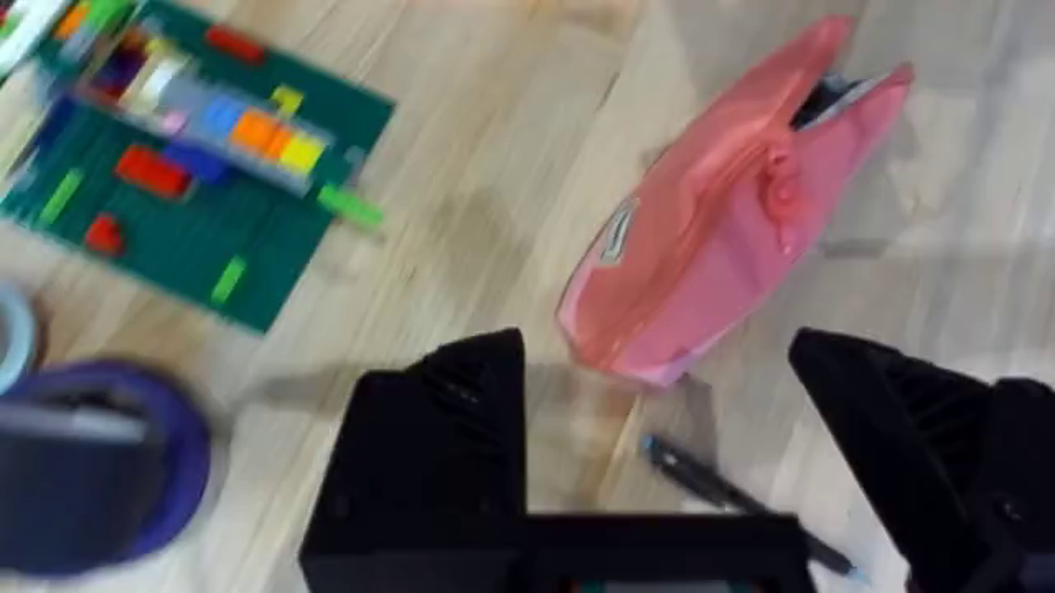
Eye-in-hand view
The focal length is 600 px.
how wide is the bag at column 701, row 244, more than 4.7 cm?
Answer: yes
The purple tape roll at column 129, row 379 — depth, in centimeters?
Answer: 27.0 cm from the camera.
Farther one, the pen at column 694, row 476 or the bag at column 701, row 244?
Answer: The pen, it's more distant.
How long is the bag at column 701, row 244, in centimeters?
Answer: I'd say 20.8 cm.
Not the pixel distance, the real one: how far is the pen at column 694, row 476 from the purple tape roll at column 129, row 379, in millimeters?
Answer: Roughly 284 mm in a straight line.
